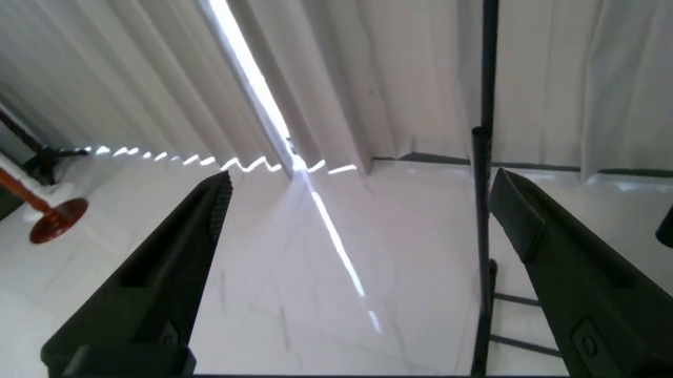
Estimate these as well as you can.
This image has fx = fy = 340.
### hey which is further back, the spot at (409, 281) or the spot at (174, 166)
the spot at (174, 166)

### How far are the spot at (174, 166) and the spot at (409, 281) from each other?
~1.81 m

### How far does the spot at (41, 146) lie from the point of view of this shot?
~2.86 m

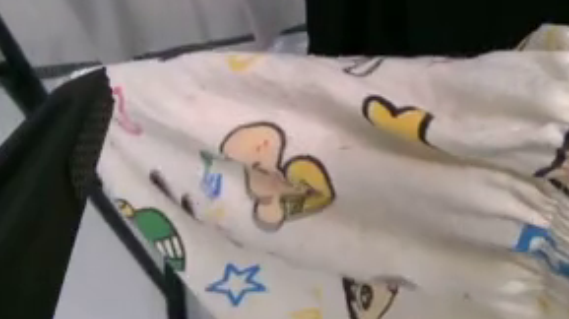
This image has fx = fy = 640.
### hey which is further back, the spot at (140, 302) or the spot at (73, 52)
the spot at (73, 52)

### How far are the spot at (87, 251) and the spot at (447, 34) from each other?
~1.01 m

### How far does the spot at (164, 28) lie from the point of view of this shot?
~1.66 m

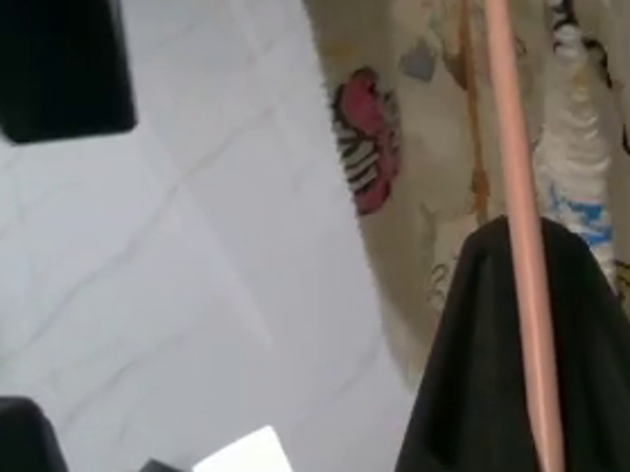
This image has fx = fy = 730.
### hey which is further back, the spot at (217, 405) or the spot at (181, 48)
the spot at (181, 48)

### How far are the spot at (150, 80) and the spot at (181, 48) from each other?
~0.19 m

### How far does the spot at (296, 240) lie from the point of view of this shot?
~1.77 m

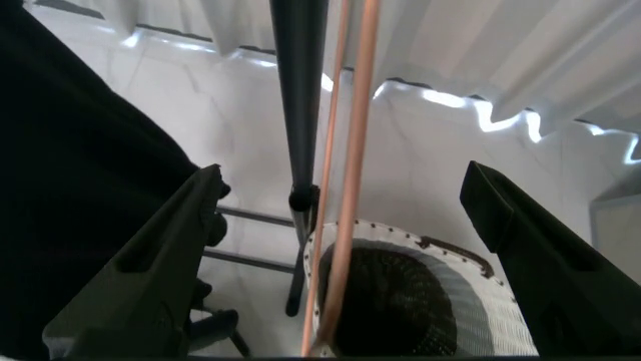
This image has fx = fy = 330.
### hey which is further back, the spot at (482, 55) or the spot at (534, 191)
the spot at (534, 191)

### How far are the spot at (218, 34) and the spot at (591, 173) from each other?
~1.43 m

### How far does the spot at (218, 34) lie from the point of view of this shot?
~1.12 m

